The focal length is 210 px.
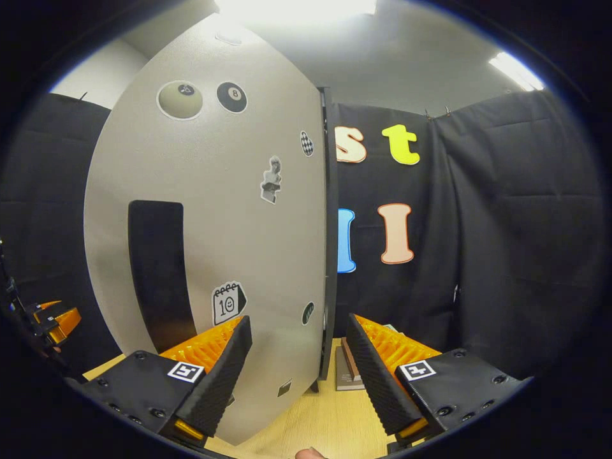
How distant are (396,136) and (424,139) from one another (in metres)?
0.052

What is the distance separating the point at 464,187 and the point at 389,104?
0.194 metres

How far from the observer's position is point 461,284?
23.0 cm

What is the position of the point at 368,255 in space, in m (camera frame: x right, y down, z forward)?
(0.084, 0.039, 0.264)

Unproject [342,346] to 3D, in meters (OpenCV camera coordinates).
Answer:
(0.047, 0.162, 0.209)

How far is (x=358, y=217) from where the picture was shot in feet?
0.872

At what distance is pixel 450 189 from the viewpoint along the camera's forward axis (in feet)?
0.812

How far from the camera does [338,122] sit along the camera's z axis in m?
0.270

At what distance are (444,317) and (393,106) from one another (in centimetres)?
40.2

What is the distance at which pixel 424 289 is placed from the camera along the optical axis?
0.255 m

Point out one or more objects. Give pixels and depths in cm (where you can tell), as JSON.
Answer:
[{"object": "books", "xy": [348, 375], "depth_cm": 15.8}, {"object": "black handle", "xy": [159, 268]}, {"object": "door", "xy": [219, 211]}]

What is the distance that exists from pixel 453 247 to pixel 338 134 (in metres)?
0.254

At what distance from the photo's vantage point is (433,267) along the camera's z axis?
0.252 meters

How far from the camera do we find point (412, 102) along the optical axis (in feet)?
0.842

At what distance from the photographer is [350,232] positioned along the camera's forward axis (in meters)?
0.266
